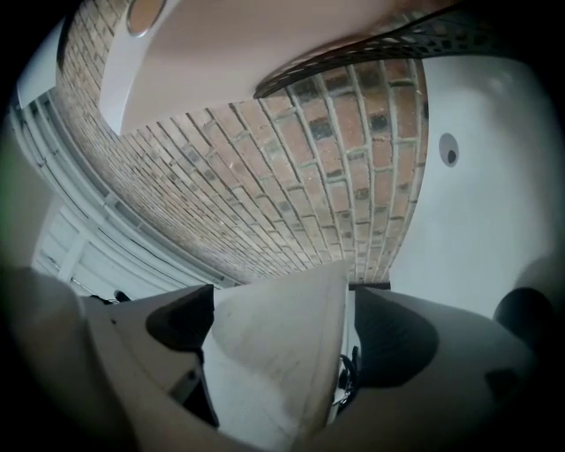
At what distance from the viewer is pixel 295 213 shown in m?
0.442

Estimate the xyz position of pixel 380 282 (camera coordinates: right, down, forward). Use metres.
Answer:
(0.730, 0.427, 0.803)

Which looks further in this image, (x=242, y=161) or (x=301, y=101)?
(x=242, y=161)

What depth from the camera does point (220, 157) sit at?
0.325m

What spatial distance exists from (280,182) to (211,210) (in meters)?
0.351

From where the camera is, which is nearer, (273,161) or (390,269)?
(273,161)

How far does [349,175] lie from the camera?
29.2 cm

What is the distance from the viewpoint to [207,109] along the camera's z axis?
222 mm

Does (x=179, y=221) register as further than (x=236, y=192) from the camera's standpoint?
Yes

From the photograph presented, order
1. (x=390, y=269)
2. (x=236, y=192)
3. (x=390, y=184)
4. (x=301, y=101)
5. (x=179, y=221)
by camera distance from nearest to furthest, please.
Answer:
(x=301, y=101)
(x=390, y=184)
(x=236, y=192)
(x=390, y=269)
(x=179, y=221)

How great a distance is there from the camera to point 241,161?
326 millimetres

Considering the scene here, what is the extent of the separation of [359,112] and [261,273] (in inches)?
46.71

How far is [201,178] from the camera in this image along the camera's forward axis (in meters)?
0.398

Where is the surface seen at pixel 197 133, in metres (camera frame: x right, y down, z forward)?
(-0.219, -0.238, 0.273)

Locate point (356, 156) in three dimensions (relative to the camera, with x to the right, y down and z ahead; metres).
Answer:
(0.164, -0.151, 0.253)

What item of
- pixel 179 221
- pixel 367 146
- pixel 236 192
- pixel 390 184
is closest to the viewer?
pixel 367 146

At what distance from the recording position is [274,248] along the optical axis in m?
0.686

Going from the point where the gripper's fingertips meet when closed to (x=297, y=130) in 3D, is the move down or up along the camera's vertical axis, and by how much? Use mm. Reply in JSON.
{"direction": "up", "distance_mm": 249}

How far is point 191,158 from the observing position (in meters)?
0.339

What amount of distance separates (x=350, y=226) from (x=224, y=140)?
459 mm

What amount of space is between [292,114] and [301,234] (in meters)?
0.407

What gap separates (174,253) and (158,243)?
19.5 centimetres

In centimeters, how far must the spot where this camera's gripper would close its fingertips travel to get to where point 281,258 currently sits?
67.3

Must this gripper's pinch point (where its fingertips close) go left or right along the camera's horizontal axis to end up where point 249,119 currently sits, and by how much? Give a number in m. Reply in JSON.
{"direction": "left", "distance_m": 0.062}

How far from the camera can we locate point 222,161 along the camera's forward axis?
1.094 ft

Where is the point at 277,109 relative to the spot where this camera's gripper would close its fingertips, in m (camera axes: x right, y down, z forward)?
(-0.001, -0.279, 0.107)

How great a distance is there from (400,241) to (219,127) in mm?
707
